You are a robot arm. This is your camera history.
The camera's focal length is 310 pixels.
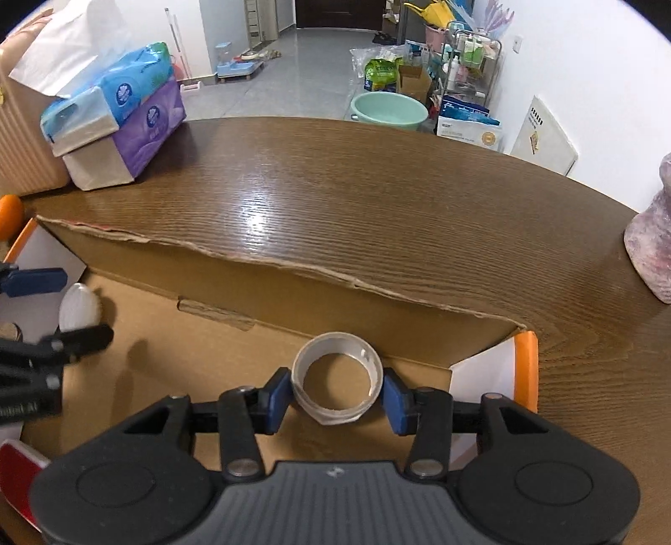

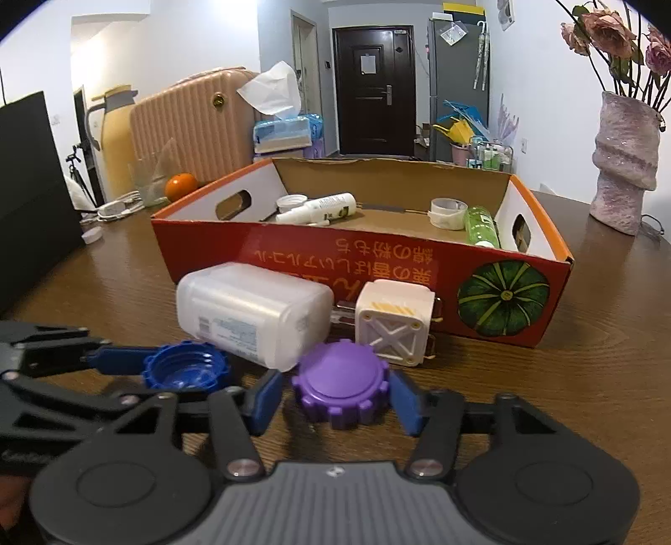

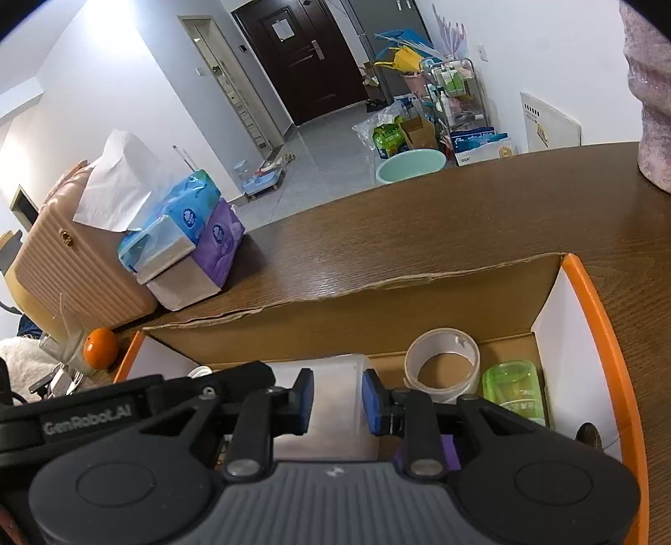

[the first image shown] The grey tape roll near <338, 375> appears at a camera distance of 17.0 centimeters.
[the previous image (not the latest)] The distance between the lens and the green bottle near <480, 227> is 27.1 centimeters.
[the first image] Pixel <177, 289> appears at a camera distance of 17.8 centimeters.
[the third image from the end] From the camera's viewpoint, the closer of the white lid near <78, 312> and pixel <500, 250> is the white lid near <78, 312>.
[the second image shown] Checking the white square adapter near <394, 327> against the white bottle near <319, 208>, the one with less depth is the white square adapter.
